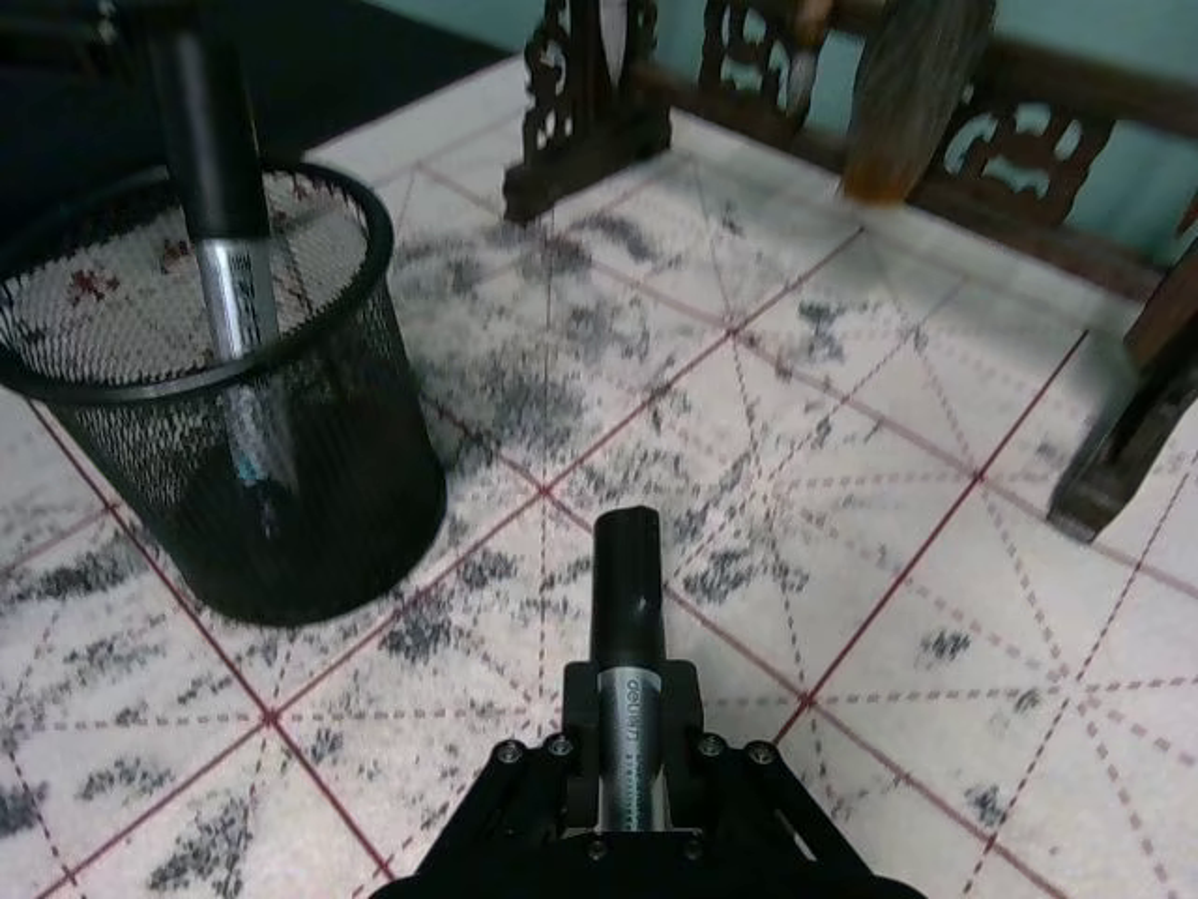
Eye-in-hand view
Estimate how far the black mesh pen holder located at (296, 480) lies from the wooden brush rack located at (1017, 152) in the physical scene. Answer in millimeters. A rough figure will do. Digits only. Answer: 227
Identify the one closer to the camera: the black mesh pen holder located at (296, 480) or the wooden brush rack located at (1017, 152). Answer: black mesh pen holder
